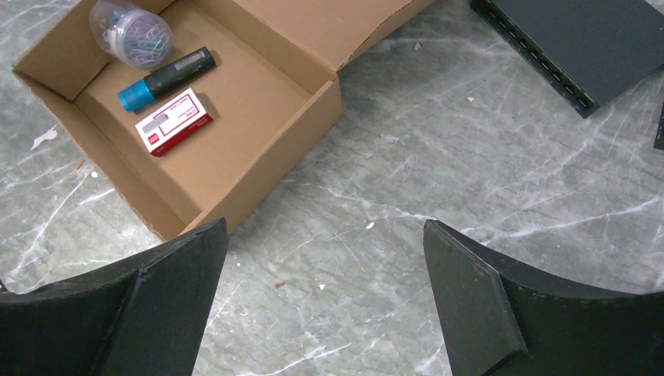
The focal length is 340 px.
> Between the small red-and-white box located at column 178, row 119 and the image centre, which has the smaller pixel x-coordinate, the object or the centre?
the object
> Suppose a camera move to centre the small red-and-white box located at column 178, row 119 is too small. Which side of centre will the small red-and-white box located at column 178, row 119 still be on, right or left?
left
